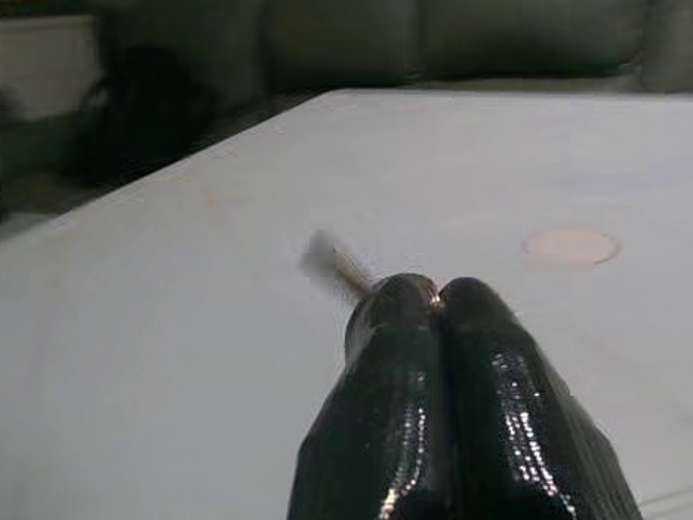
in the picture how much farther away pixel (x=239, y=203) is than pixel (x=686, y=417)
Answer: 25.9 cm.
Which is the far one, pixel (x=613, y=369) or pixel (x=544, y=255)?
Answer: Pixel (x=544, y=255).
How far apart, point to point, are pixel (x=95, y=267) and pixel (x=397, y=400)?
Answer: 36.1 cm.
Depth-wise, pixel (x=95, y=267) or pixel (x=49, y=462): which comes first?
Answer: Pixel (x=49, y=462).
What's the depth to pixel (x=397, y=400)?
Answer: 6.4 cm.
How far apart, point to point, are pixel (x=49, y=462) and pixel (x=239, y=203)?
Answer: 26.6 cm.
